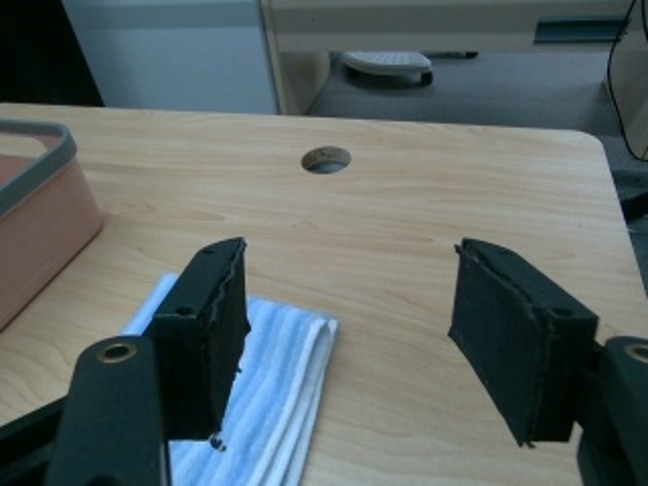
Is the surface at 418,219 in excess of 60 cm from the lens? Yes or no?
No
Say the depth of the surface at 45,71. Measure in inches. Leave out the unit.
52.4
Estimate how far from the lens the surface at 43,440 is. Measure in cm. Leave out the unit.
6.1
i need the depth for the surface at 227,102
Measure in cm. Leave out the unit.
158.9
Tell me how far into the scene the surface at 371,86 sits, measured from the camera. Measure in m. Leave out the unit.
1.875
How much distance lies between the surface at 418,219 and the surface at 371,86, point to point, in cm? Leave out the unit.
165.9
